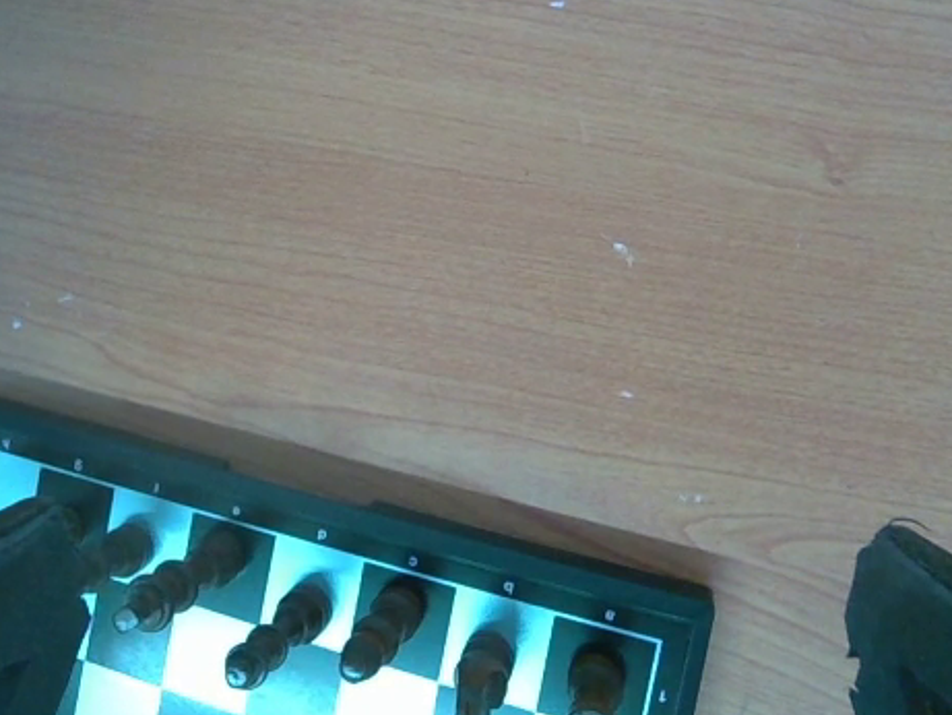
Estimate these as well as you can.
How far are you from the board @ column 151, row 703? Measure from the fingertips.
24.2 cm.

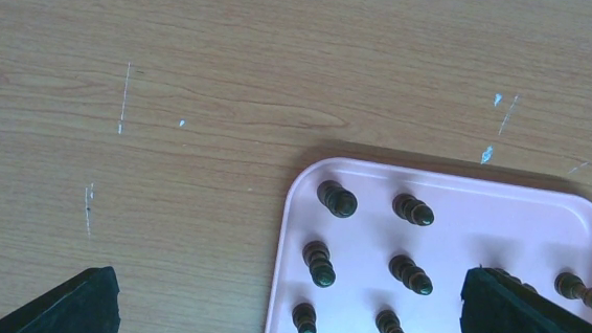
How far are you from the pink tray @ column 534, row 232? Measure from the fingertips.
25.0 cm.

